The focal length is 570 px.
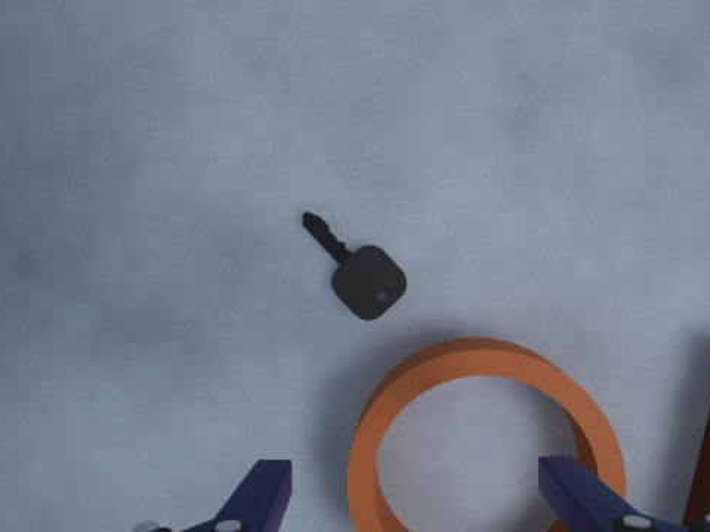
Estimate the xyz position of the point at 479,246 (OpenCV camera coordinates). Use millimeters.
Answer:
(47, -7, 210)

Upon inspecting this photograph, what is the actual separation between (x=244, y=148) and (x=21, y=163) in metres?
0.09

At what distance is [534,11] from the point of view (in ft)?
0.67

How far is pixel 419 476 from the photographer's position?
0.708ft

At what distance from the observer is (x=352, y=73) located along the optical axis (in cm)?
21.2

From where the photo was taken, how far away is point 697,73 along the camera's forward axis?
20.1 cm

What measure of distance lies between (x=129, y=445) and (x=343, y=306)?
0.333ft

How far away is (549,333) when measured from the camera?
8.24 inches

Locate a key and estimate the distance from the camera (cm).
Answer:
[360,272], 21.1 cm

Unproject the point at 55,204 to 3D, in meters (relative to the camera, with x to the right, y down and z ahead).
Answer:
(-0.116, -0.024, 0.224)

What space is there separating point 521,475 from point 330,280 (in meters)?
0.10

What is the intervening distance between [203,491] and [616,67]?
0.22 meters

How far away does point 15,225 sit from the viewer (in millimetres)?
226

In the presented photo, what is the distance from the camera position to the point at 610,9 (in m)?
0.20

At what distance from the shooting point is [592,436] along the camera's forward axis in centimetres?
18.6
